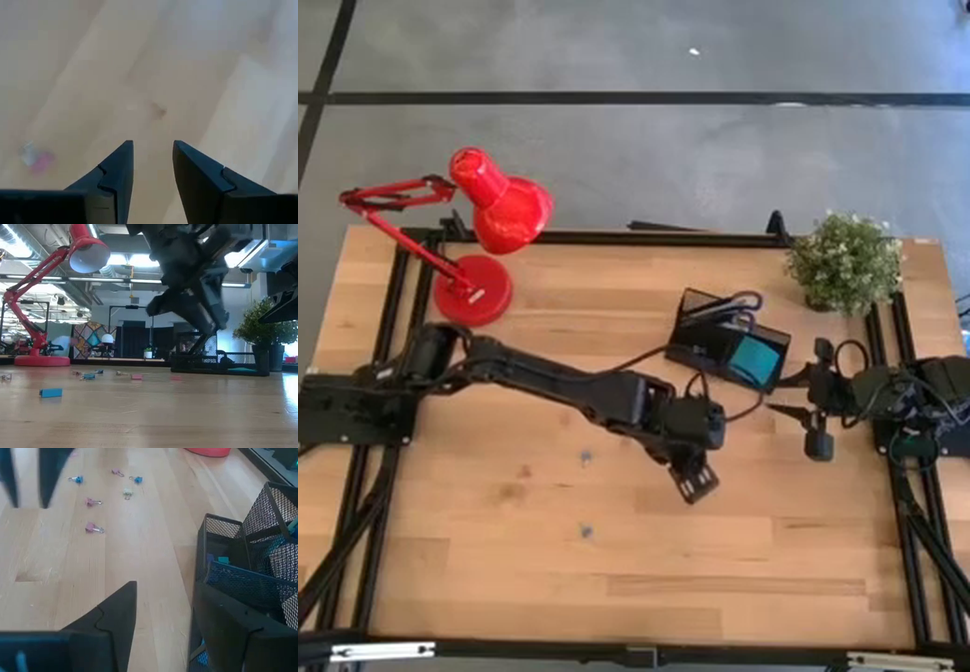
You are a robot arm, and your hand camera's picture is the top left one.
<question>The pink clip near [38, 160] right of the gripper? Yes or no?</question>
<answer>no</answer>
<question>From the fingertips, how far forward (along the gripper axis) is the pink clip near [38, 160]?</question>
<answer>3.9 cm</answer>
